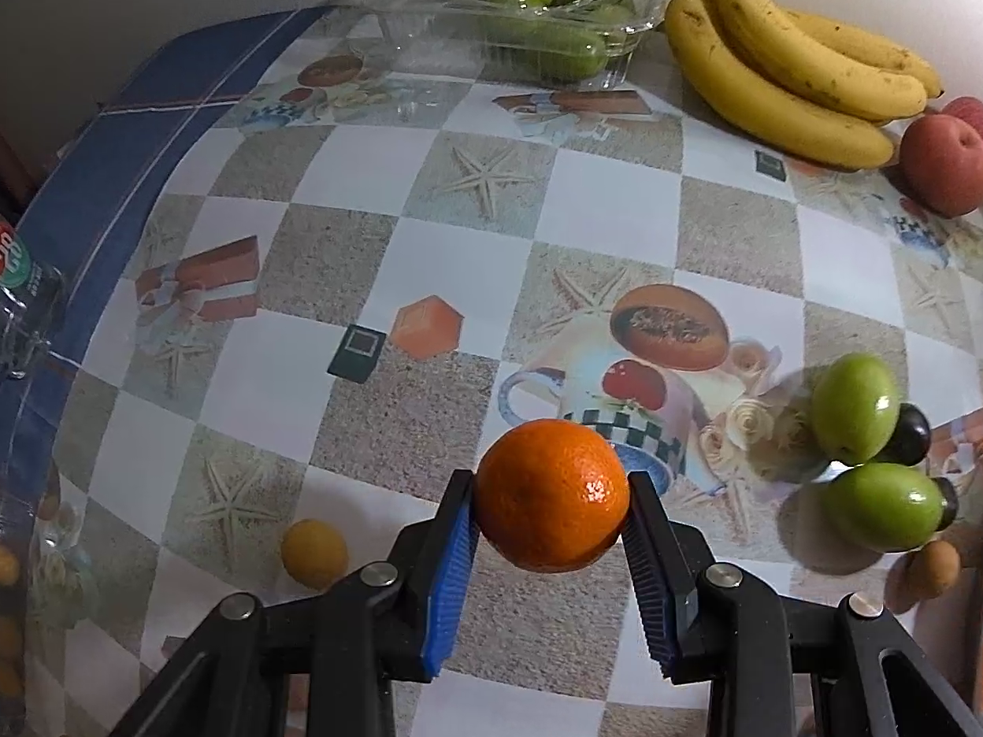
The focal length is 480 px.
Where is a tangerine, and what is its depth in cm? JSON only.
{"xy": [551, 482], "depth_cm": 10.0}
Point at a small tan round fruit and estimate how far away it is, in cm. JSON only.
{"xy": [315, 549], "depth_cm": 14.6}
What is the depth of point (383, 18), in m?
0.250
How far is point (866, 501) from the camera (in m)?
0.150
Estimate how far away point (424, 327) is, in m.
0.203
